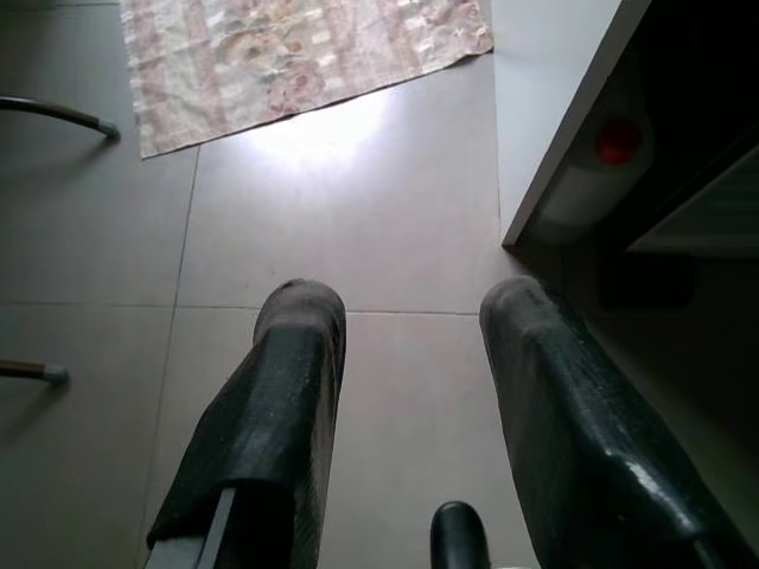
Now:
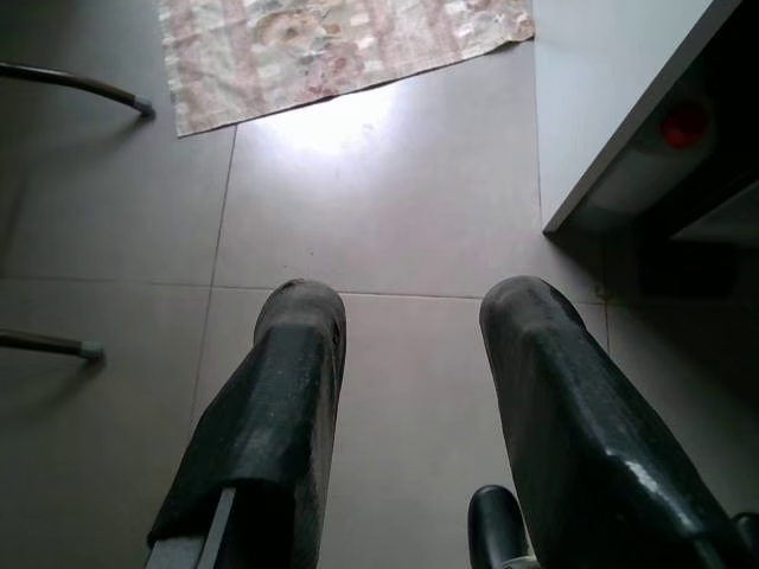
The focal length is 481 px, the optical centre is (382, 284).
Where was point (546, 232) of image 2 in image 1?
[504, 246]
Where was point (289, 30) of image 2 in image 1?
[252, 49]
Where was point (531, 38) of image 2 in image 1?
[490, 51]
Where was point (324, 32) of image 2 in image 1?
[286, 51]
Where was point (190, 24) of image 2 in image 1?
[155, 46]
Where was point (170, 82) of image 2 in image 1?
[134, 104]
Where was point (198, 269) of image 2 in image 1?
[162, 290]
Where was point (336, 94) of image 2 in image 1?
[297, 112]
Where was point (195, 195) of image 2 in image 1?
[158, 216]
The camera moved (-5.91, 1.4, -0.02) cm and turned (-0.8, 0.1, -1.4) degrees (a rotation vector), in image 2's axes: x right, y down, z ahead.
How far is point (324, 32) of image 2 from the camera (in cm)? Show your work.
Same point in image 1: (286, 51)
Lens distortion: small
Without the rotation = (286, 51) rotated by (0.8, -0.1, 1.4) degrees = (290, 40)
Shift in x = 290 − 324 = -34 px
Pixels from centre = 290 − 382 = -92 px
Depth = (focal length × move right − pixels from centre × move ahead) / shift = (481 × (-5.91) − (-92) × (-0.02)) / (-34) = (-2842.71 − 1.84) / (-34) = -2844.55 / (-34) = 83.7 cm
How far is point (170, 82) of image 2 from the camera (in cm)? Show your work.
Same point in image 1: (134, 104)
Lens distortion: small
Without the rotation = (134, 104) rotated by (0.8, -0.1, 1.4) degrees = (136, 90)
Shift in x = 136 − 170 = -34 px
Pixels from centre = 136 − 382 = -246 px
Depth = (focal length × move right − pixels from centre × move ahead) / shift = (481 × (-5.91) − (-246) × (-0.02)) / (-34) = (-2842.71 − 4.92) / (-34) = -2847.63 / (-34) = 83.8 cm
